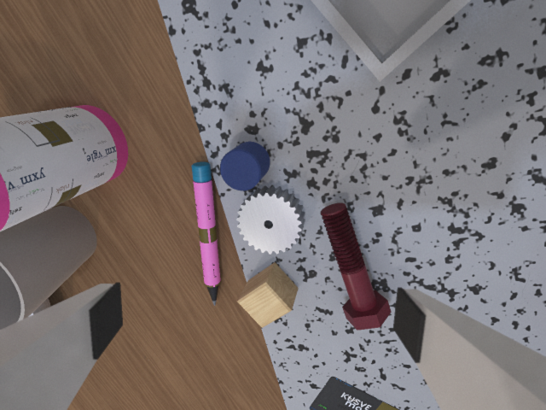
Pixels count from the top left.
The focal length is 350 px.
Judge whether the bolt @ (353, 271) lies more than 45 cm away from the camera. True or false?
False.
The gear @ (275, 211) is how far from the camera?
26.2 cm.
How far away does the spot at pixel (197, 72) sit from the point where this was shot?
25.6 cm.
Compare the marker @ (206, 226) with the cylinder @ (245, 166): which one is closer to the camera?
The cylinder.
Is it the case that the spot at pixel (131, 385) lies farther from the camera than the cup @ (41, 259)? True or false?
True.
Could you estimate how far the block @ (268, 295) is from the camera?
27.3 cm.
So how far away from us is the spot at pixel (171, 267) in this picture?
33.3 cm.
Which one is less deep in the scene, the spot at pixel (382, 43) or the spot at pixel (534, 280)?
The spot at pixel (382, 43).
